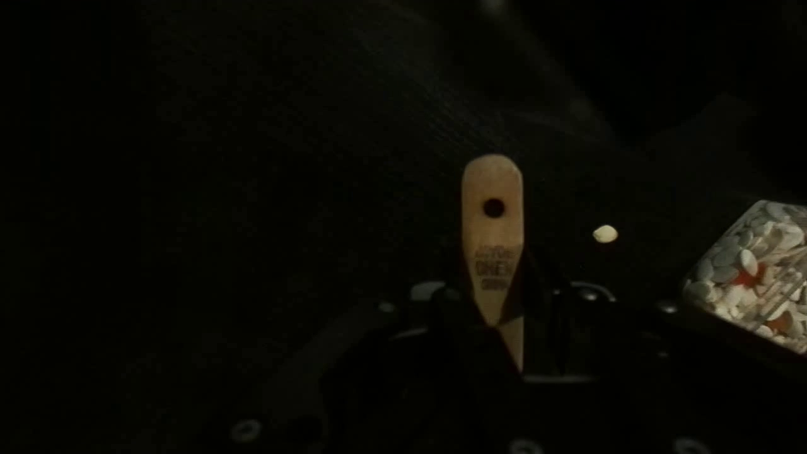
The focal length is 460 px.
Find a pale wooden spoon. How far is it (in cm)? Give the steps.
Location: (493, 183)
Edges: (464, 263), (519, 263)
Size in the image = 519 − 464 = 55 px
True size ≈ 1.8 cm
Distance = focal length × true size / size in the image = 460 × 1.8 / 55 = 15.1 cm
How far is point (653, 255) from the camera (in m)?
0.333
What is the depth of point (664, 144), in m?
0.301
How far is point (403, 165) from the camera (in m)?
0.259
